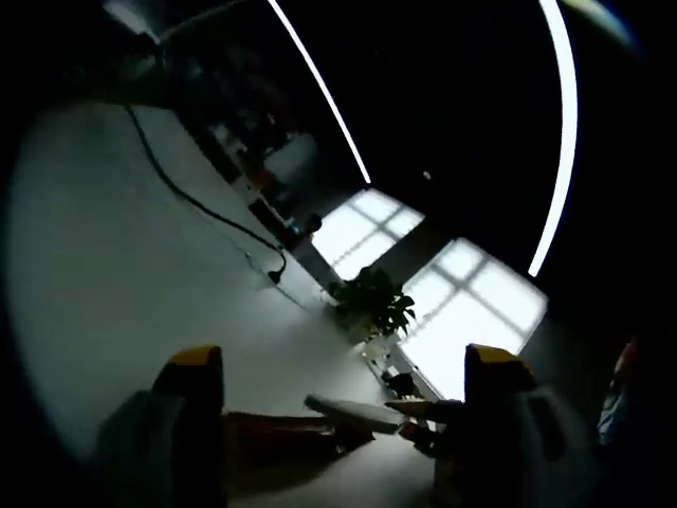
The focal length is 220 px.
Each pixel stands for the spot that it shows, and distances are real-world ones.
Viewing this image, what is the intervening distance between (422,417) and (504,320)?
2.659 meters

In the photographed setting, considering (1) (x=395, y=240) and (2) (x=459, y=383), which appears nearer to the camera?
(2) (x=459, y=383)

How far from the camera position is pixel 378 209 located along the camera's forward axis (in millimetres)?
4199

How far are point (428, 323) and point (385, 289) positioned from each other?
1.769 metres

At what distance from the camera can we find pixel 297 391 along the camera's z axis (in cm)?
23.0

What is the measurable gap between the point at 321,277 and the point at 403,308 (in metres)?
2.559

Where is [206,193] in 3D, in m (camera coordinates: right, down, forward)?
(-0.340, -0.141, 0.454)

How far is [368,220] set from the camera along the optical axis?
4085 millimetres

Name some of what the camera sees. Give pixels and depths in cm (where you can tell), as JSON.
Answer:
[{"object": "tabletop", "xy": [116, 286]}, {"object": "black cable", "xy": [201, 206]}, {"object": "dark case", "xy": [280, 434]}, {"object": "potted green plant", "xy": [372, 302], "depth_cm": 106.6}]

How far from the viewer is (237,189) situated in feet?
8.336

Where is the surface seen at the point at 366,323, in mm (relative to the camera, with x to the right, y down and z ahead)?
(97, 332, 967)

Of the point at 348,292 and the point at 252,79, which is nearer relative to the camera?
the point at 348,292

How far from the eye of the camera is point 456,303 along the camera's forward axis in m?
2.463

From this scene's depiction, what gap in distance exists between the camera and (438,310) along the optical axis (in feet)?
8.244

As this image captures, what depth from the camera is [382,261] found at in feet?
10.917

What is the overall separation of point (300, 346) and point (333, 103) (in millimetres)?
3801

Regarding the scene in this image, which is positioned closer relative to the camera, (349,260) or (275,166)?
(349,260)

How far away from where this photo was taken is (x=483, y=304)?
7.474ft
